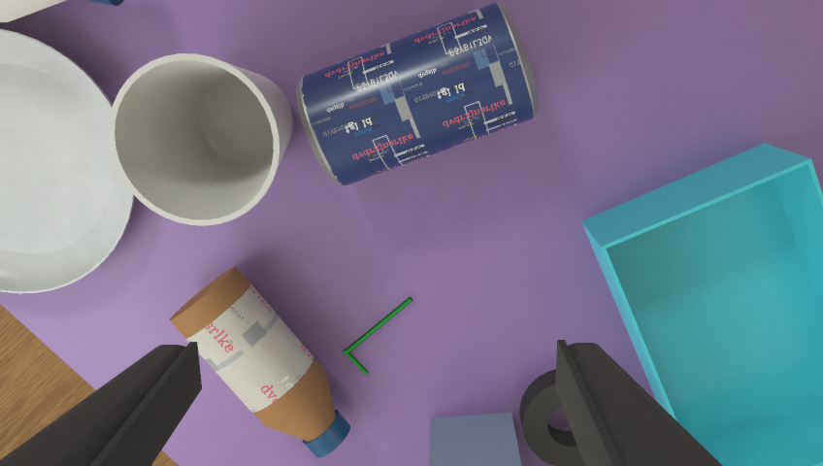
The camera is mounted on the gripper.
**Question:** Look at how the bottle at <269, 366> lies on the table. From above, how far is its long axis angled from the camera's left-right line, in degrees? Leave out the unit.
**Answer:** 53

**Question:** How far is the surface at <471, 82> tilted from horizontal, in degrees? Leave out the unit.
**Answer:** 0

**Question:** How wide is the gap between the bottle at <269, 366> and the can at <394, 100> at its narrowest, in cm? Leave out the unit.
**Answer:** 8.9

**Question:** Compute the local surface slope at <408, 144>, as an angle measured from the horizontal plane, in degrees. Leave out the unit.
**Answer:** 37

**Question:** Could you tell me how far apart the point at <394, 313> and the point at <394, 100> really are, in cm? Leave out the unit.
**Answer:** 15.7

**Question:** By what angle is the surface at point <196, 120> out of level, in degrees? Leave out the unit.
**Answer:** 80

